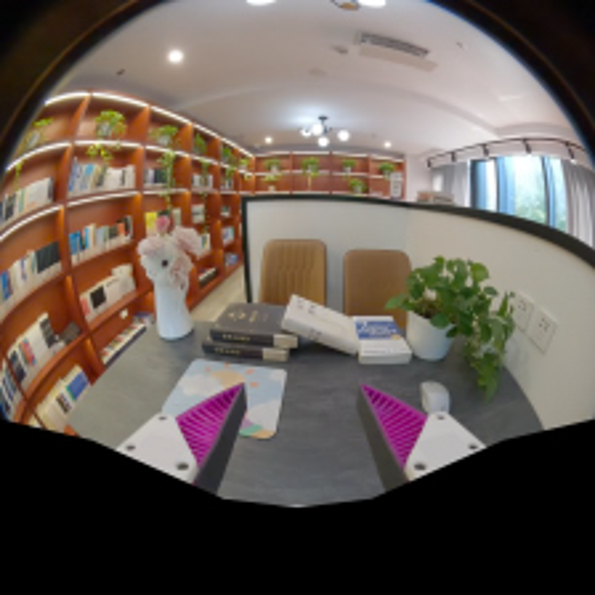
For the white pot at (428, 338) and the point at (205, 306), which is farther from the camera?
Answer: The farther one is the point at (205, 306).
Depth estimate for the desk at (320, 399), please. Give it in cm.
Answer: Around 45.4 centimeters.
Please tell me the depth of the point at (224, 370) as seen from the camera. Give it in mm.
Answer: Its depth is about 533 millimeters.
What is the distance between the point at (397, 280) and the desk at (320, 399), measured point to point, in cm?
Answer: About 93.4 centimeters.
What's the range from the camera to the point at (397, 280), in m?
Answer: Its depth is about 1.186 meters.
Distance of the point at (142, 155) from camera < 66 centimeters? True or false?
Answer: False.
